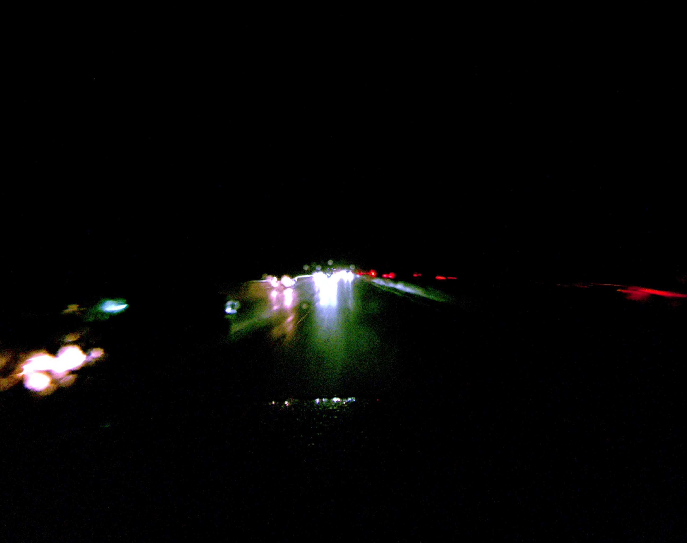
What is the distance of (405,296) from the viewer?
44.9ft

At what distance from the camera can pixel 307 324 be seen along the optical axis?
307 inches

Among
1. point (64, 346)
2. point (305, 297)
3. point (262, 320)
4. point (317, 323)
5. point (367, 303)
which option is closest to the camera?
point (64, 346)

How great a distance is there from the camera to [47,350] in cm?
302

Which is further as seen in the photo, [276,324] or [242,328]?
[276,324]

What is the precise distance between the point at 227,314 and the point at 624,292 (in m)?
20.8

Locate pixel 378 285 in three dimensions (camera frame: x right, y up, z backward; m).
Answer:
(3.48, -1.22, -25.22)

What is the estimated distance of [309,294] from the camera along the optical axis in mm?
18425

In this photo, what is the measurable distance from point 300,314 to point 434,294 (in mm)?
5437

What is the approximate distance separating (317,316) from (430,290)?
16.0 feet

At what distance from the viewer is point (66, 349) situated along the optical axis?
309 centimetres

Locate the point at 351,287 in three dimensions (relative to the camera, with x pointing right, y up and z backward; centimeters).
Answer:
(64, -130, -2295)

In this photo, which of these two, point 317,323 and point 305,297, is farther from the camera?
point 305,297

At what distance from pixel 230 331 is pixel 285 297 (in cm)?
1075

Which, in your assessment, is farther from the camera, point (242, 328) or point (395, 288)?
point (395, 288)

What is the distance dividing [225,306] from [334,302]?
7.56 meters

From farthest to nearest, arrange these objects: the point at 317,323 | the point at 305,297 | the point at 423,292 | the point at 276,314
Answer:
the point at 305,297, the point at 423,292, the point at 276,314, the point at 317,323

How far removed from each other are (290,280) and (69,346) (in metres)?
25.0

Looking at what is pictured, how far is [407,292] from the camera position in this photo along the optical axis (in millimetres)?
13838

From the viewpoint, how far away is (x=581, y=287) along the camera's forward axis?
54.0ft

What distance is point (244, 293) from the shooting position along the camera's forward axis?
2200cm

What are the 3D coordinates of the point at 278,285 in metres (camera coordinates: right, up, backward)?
(-7.48, -1.33, -27.41)

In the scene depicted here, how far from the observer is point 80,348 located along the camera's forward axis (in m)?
3.08
